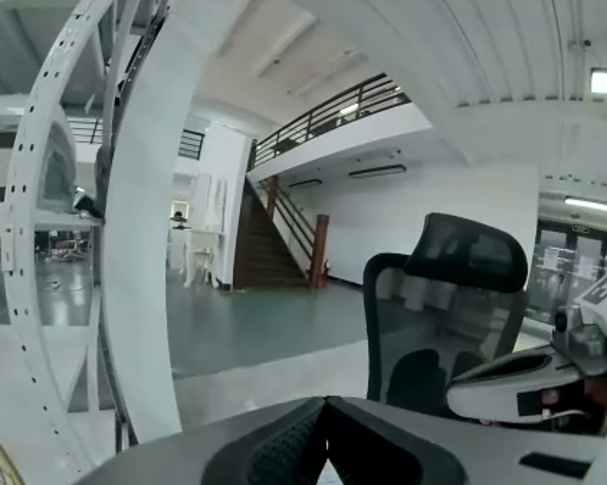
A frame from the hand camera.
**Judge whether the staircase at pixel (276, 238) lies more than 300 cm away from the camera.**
yes

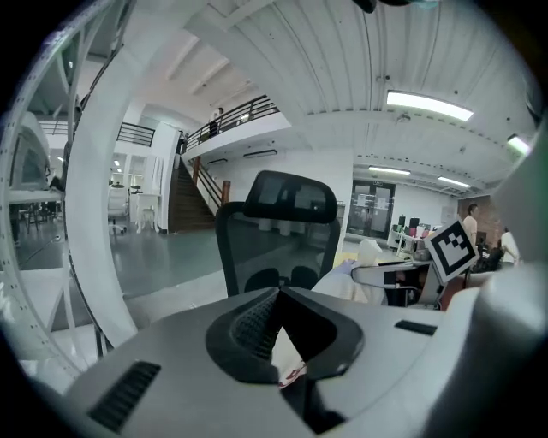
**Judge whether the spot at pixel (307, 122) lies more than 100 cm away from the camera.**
yes

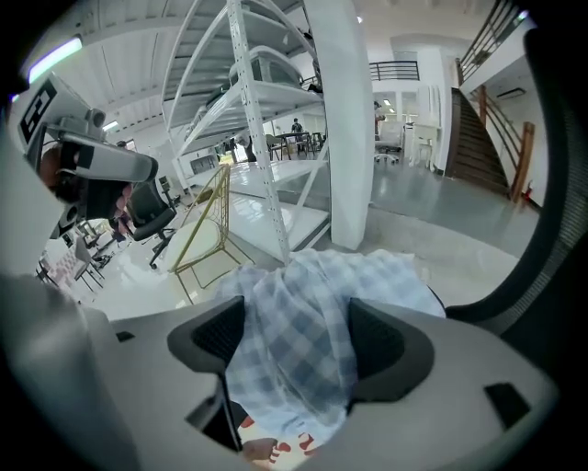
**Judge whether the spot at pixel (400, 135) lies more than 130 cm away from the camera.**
yes

